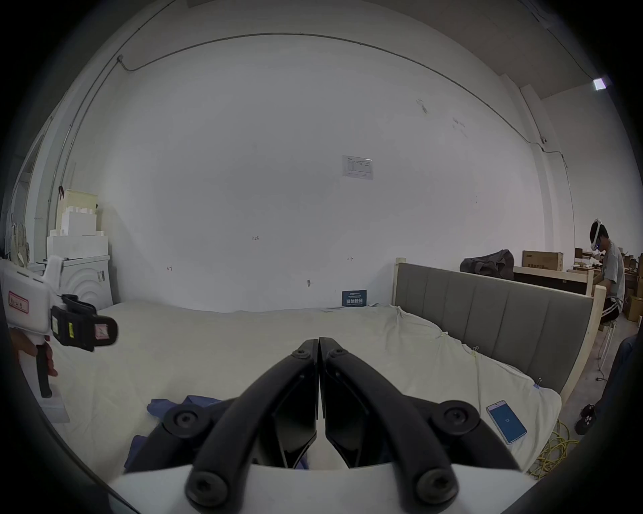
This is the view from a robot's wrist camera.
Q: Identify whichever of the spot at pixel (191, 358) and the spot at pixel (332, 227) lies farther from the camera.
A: spot at pixel (332, 227)
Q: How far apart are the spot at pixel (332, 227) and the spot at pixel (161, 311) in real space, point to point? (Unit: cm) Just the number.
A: 124.1
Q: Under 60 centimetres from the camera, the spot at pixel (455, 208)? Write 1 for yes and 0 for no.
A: 0
